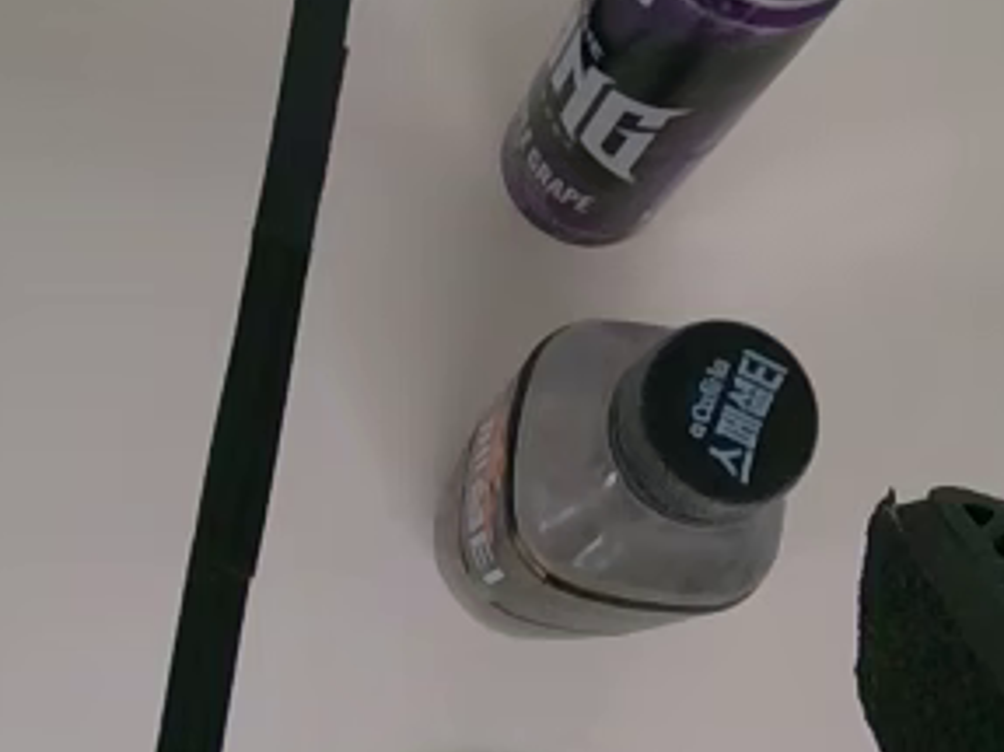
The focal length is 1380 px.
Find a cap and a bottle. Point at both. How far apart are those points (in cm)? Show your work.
Cap: at (711, 421), depth ~ 27.2 cm
Bottle: at (624, 473), depth ~ 27.9 cm
Difference across the image ~ 2.0 cm
Depth difference = 27.9 - 27.2 = 0.7 cm
Straight-line distance = sqrt(difference across the image**2 + depth difference**2) = sqrt(2.0**2 + 0.7**2) = 2.1 cm
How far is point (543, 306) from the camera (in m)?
0.45
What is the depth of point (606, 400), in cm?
30.2
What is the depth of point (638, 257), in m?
0.46
